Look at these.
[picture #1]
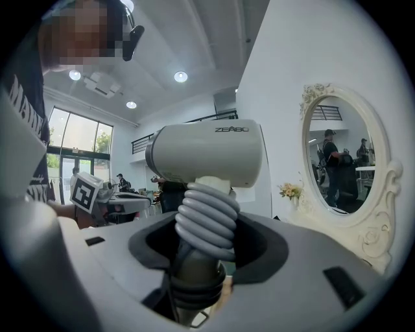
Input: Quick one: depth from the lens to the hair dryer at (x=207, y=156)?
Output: 9.3 cm.
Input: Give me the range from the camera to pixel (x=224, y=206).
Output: 8.4 cm.
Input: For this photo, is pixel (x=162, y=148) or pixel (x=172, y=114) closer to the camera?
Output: Pixel (x=162, y=148).
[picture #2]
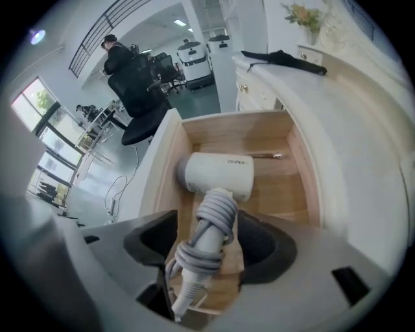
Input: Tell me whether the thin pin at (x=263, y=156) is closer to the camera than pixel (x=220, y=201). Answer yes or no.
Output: No.
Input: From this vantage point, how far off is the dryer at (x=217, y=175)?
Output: 13.6 cm.
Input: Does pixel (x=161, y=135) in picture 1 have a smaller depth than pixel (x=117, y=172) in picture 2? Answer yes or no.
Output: Yes.
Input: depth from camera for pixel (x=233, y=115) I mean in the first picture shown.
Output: 370.9 cm.
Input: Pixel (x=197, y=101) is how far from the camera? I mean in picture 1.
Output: 420.8 cm.
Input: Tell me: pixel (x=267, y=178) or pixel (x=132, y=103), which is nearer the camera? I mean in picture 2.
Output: Pixel (x=267, y=178).
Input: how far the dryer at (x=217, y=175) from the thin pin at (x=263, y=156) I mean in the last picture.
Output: 12.7 cm.
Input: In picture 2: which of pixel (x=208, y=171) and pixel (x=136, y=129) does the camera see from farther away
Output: Pixel (x=136, y=129).
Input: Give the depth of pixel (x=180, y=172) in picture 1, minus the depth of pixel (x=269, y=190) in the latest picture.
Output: -6.3 cm.
